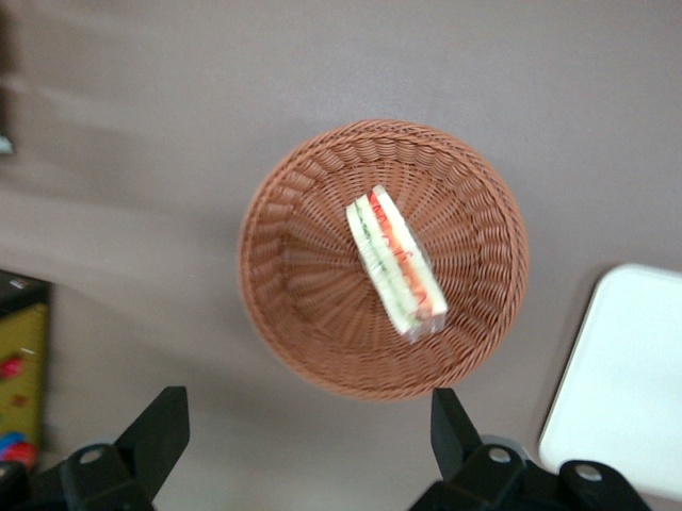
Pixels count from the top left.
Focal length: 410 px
Find the depth of the basket near (288, 320). Report lengths in mm. No need to be exact. -> approximately 470 mm
Tell me the distance between the spot at (291, 462) and the basket near (288, 320). Report lengths in mm. No need to be exact. -> approximately 209 mm
Give the depth of the spot at (257, 117) relative to the camera. Report lengths in mm. No need to be exact. -> approximately 445 mm
Estimate the camera's range to the spot at (88, 194). Report lengths in mm. No need to be exact. -> approximately 476 mm
